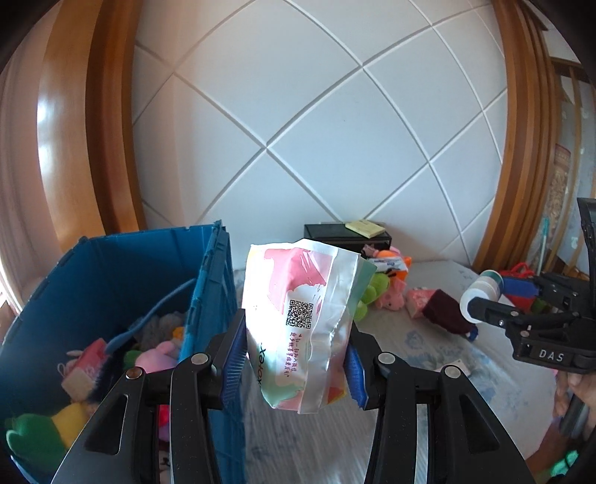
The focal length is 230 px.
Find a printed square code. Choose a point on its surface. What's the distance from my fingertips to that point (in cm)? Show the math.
Where the fingertips would meet: pixel (293, 314), depth ≈ 13.1 cm
Printed square code: pixel (302, 320), depth ≈ 8.6 cm
Forward = object depth - fingertip depth = 8.6 - 13.1 = -4.5 cm
Right of the fingertips ≈ 0.3 cm
Down from the fingertips ≈ -0.9 cm
Distance = sqrt(forward^2 + right^2 + down^2) = sqrt((-4.5)^2 + 0.3^2 + (-0.9)^2) = 4.6 cm
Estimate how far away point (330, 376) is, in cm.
8.7
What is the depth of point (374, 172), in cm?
73.1
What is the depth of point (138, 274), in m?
0.49
